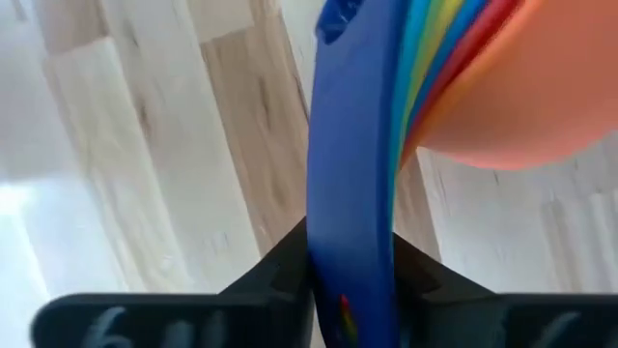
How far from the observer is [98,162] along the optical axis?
0.558 ft

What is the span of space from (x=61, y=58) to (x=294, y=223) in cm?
15.2

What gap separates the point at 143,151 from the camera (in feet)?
0.54

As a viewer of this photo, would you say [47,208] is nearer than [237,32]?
No

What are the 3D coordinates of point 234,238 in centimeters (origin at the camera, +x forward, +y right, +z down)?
(16.5, -4.1, 3.2)

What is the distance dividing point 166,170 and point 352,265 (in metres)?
0.13

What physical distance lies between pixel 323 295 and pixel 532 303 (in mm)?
52

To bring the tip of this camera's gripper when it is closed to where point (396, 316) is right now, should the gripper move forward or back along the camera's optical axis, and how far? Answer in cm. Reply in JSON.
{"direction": "back", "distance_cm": 4.5}

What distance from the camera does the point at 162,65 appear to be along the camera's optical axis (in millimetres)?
158

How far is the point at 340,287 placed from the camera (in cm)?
7.3

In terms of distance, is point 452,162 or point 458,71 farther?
point 452,162

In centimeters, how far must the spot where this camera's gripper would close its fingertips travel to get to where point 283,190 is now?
5.6

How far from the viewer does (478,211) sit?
0.482ft

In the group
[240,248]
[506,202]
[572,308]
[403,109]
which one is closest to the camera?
[572,308]

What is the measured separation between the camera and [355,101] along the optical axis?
67mm

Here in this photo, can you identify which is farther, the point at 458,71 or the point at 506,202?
the point at 506,202

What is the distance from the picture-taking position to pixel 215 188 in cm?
16.3

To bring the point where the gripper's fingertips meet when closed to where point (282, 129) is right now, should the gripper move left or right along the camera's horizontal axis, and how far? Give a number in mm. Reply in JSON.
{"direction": "left", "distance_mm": 24}

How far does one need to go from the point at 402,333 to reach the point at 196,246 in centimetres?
13.1

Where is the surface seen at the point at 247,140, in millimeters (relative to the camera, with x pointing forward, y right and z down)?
(158, -32, -18)

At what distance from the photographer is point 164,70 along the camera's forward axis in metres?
0.16

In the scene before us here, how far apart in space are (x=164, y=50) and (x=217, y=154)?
58 millimetres

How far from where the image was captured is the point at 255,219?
163mm

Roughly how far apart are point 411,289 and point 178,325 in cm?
4.4

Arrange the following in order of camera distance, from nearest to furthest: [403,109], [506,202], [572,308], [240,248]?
[572,308] → [403,109] → [506,202] → [240,248]

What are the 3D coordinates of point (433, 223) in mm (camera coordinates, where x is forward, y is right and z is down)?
(151, 59, 23)

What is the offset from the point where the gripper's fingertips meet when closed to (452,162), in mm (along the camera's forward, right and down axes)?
(36, 56, -26)
